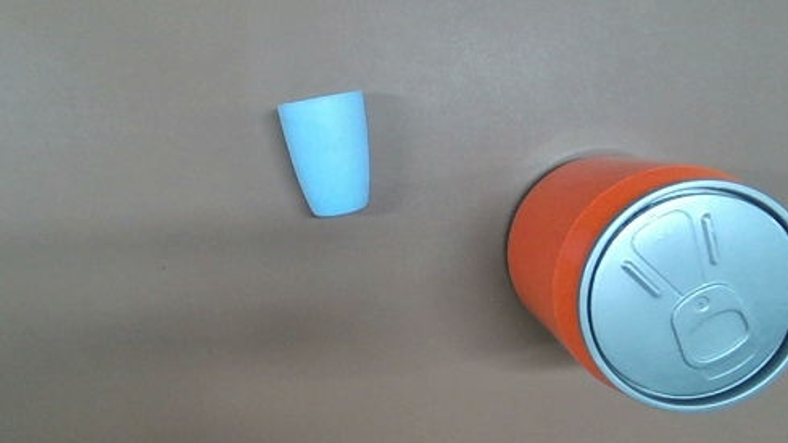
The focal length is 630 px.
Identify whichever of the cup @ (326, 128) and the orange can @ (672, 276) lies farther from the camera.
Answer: The cup is further away.
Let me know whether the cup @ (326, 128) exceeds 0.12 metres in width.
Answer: no
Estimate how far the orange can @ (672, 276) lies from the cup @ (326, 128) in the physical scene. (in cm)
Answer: Roughly 29.4 centimetres in a straight line.
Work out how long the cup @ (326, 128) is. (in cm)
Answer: Approximately 10.9 centimetres.
